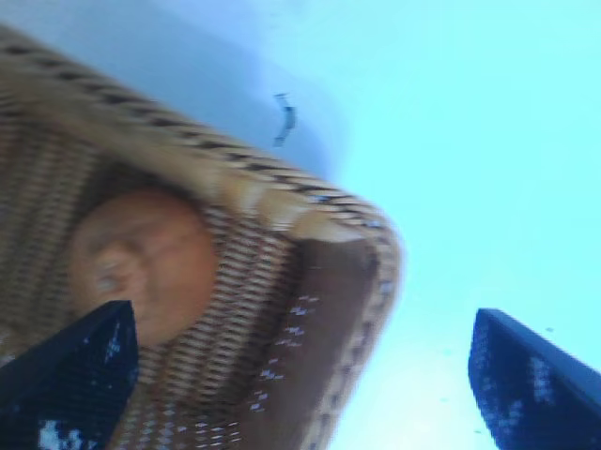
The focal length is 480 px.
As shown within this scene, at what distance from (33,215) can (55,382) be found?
23.4 cm

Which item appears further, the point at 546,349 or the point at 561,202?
the point at 561,202

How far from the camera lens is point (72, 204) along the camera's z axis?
0.288 meters

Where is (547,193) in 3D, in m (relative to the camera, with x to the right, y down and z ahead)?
(0.161, -0.014, 0.312)

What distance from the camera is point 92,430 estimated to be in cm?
10.0

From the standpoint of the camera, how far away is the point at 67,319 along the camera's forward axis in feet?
0.919

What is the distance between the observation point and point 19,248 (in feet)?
0.931

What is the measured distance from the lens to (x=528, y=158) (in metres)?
0.311

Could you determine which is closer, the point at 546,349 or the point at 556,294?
the point at 546,349

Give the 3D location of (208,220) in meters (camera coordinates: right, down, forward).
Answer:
(-0.055, 0.004, 0.292)

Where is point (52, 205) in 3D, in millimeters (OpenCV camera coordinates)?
(-146, -5, 288)

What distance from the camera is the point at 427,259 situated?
310mm

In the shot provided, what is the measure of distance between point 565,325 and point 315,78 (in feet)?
0.750

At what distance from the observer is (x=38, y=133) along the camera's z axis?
27.7 centimetres

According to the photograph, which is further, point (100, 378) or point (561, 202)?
point (561, 202)

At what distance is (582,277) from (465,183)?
0.325 ft

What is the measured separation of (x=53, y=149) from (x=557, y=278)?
1.058ft

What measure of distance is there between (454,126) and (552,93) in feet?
0.219

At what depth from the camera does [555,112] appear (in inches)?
12.22

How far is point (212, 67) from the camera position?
11.41 inches

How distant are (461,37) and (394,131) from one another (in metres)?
0.072
